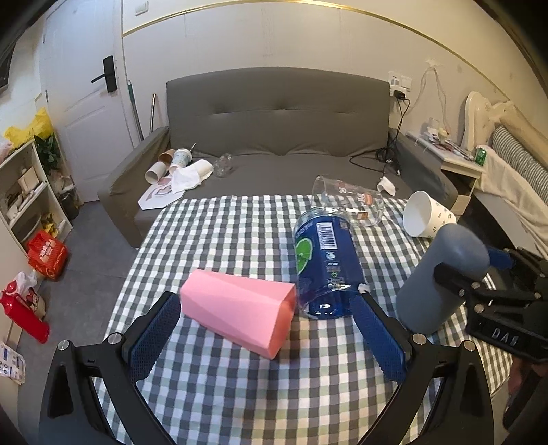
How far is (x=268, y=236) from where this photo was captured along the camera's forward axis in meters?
0.293

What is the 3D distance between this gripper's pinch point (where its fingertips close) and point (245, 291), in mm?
37

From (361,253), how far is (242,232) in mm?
168

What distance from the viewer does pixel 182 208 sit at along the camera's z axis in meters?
0.348

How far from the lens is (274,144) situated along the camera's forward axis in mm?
970

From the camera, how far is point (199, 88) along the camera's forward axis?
0.812 meters

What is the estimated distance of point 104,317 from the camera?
0.712 metres

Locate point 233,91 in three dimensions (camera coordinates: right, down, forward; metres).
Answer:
(-0.160, -0.681, 0.828)

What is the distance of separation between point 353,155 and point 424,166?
0.388m

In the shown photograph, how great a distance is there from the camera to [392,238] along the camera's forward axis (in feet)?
0.920

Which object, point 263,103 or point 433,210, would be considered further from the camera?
point 263,103

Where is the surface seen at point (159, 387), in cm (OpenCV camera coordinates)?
(-10.5, 14.9, 14.5)

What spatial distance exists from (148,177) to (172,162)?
0.127 m

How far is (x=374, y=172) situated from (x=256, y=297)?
930 millimetres

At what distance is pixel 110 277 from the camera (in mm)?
868

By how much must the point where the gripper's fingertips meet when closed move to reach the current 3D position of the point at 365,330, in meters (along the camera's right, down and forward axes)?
(0.050, 0.013, -0.041)

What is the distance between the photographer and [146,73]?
30.33 inches

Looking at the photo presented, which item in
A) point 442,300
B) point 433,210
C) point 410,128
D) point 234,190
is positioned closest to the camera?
point 442,300

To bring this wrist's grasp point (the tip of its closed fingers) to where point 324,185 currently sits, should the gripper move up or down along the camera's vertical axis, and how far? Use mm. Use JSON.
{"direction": "up", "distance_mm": 99}

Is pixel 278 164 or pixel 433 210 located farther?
pixel 278 164

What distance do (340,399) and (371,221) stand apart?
236 mm

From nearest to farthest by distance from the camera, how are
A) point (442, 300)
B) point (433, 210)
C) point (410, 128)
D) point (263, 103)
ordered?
point (442, 300)
point (433, 210)
point (263, 103)
point (410, 128)

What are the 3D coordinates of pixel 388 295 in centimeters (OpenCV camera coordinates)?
(14.7, 7.4, 21.5)

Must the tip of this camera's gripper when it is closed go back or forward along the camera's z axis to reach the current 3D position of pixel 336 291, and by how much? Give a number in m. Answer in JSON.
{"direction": "forward", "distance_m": 0.028}

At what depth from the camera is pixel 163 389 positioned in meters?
0.144

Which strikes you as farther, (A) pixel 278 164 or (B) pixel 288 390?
(A) pixel 278 164

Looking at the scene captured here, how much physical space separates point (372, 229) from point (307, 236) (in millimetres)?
147
